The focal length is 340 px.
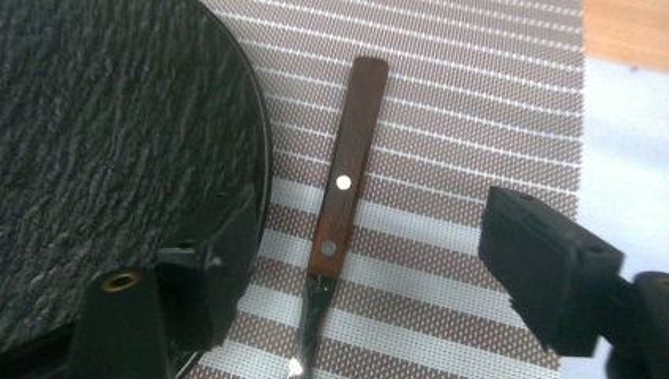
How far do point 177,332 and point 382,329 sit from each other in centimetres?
8.4

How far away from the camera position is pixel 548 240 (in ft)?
0.238

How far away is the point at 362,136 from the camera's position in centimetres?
14.7

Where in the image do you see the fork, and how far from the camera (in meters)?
(340, 207), 0.139 meters

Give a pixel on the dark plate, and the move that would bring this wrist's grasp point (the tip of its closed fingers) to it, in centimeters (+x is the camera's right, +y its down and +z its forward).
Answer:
[101, 142], offset (-10.8, -2.6, 3.3)

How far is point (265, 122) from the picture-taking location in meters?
0.131

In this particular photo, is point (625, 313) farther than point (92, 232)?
No

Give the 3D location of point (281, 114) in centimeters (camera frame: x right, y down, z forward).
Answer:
(-2.4, -3.4, 15.8)

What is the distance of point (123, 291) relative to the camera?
6.2 centimetres

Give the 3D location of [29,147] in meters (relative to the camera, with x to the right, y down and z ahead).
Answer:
(-0.131, -0.018, 0.147)

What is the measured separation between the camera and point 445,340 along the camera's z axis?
0.131 m

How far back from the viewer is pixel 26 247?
5.36 inches

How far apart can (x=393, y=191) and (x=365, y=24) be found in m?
0.089

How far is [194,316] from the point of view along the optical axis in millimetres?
70

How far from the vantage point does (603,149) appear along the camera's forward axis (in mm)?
151

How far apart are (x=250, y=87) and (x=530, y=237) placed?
0.110 metres

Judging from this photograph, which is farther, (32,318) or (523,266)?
(32,318)

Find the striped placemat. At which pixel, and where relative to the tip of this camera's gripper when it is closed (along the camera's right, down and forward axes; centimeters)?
[474, 142], offset (5.4, -2.7, 4.0)

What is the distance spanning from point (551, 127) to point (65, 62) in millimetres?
221

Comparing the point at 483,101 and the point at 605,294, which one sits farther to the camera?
the point at 483,101
